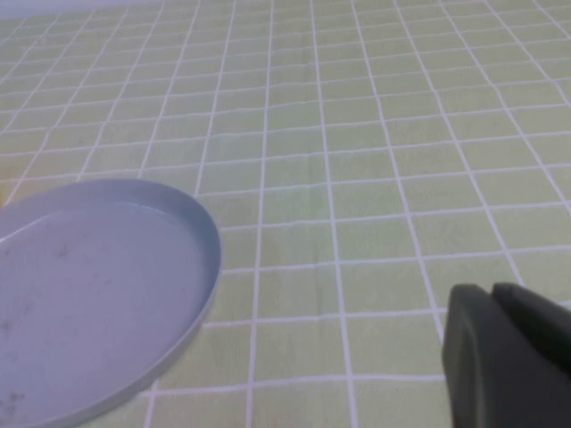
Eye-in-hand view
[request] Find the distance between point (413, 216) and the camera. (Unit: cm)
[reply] 36.8 cm.
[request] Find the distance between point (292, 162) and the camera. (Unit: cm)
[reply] 43.1 cm.
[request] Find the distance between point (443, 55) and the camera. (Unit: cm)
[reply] 54.9 cm.
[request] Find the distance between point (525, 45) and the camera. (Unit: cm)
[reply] 55.0 cm.
